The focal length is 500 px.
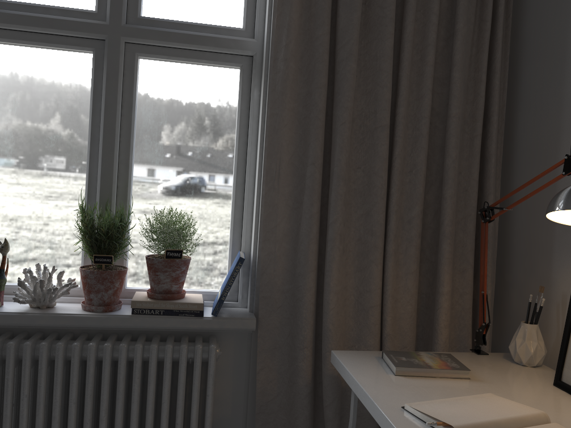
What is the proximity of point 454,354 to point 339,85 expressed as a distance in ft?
3.08

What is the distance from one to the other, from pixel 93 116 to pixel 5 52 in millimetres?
365

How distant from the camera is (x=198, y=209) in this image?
6.13 ft

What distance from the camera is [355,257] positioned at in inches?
68.1

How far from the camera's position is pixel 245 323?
1699 millimetres

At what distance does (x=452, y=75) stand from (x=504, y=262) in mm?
697

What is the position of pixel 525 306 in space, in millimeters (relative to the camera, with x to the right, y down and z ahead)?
(810, 312, 1699)

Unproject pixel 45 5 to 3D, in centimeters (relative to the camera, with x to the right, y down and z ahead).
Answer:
(-83, -72, 174)

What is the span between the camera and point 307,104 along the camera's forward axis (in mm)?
1689

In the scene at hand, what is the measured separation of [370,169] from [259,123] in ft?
1.40

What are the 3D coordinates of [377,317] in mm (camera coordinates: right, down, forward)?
(313, 350, 1707)

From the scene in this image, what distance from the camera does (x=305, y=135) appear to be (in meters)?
1.69

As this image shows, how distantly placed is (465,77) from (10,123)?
160 centimetres

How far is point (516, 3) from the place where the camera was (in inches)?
72.8

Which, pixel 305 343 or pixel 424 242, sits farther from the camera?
pixel 424 242

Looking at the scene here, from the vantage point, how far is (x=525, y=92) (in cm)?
176

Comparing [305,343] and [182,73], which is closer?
[305,343]

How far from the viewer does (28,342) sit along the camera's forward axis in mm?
1559

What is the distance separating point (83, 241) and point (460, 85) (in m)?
1.36

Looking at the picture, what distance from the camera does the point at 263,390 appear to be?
1.74 m
